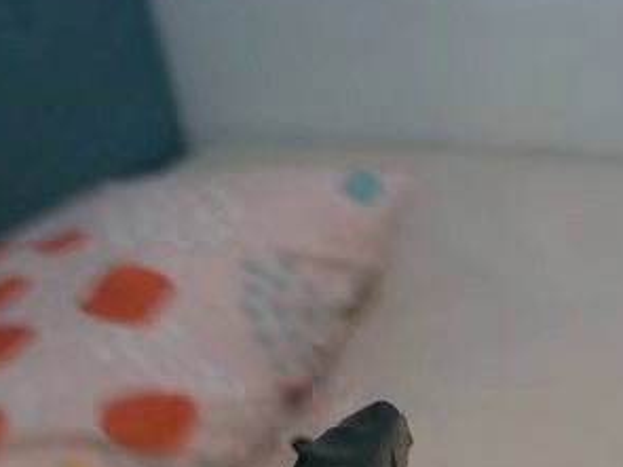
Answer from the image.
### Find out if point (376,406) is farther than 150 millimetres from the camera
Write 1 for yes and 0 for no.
0

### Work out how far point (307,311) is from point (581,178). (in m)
0.445 metres

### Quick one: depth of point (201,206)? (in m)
0.713 metres

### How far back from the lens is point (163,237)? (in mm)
669 millimetres

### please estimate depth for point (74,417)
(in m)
0.518 metres

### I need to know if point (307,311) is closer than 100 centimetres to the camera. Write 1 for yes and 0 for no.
1

